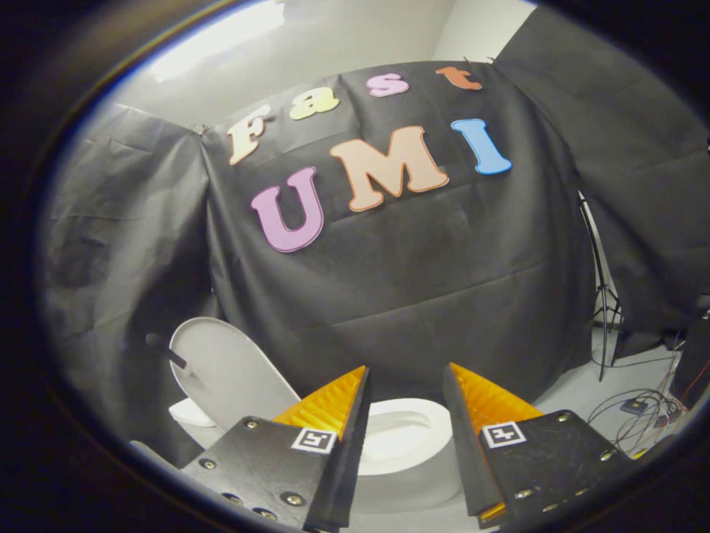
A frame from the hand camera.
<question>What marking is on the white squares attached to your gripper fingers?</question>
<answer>Each white square has a blocky black-and-white pattern printed on it.</answer>
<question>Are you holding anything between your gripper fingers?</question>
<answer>No, nothing</answer>
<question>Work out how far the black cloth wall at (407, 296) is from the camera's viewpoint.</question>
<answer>74.9 cm.</answer>
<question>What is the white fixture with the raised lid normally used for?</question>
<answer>Going to the toilet</answer>
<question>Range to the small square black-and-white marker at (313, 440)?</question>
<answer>6.5 cm.</answer>
